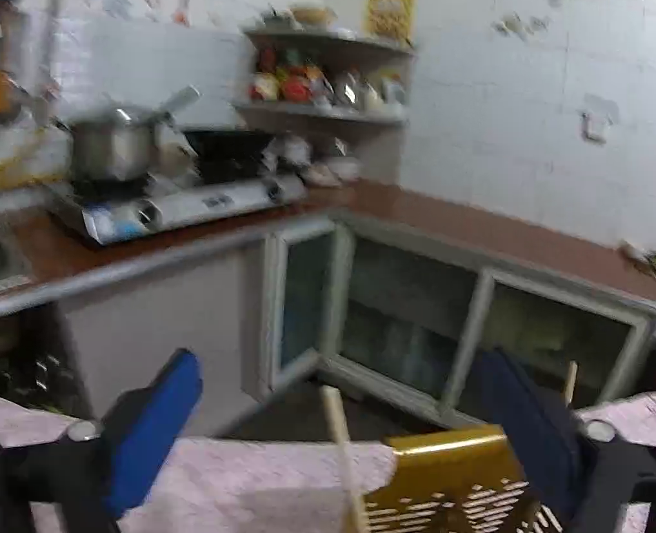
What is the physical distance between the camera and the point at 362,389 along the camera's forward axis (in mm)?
1451

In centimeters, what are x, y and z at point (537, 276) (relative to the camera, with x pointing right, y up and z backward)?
(56.8, -3.5, -97.5)

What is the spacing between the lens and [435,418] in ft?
4.201

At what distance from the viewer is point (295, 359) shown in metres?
1.424

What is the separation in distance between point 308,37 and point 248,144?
2.233ft

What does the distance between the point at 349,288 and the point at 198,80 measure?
3.174 feet

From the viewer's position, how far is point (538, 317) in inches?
40.72

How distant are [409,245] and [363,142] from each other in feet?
2.683

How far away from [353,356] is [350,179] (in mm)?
786

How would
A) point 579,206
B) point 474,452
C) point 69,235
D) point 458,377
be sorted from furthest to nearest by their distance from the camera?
point 579,206, point 458,377, point 69,235, point 474,452

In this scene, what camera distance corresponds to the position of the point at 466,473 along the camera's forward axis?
20.9cm

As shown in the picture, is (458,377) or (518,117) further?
(518,117)

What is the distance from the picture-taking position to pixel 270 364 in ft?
4.163

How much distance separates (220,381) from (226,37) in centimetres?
128.5

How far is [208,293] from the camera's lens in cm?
104.3

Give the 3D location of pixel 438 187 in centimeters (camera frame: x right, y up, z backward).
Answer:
(48.5, 34.2, -166.5)

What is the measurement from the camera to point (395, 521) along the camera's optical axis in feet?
0.722

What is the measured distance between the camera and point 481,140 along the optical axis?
4.906 ft

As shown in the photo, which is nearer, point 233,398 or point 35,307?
point 35,307

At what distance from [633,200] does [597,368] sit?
71.8cm

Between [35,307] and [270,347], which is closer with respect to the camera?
[35,307]

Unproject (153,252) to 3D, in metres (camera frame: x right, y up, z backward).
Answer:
(-0.364, 0.025, -0.775)

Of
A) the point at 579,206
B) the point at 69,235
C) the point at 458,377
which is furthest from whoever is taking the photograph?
the point at 579,206
